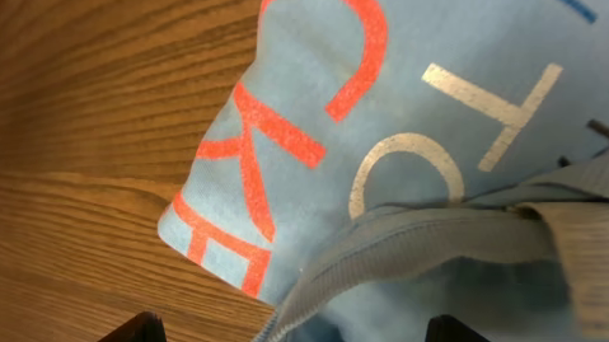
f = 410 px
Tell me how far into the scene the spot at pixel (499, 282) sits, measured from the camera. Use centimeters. It's about 11.3 cm away.
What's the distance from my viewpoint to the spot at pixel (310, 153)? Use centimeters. Depth: 13.1 cm.
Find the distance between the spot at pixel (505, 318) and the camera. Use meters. 0.114 m, roughly.
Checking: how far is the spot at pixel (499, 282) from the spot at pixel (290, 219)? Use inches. I'd say 2.5 in.
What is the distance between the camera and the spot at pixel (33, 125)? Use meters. Depth: 0.270 m.
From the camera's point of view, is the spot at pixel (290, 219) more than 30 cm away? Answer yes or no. No.
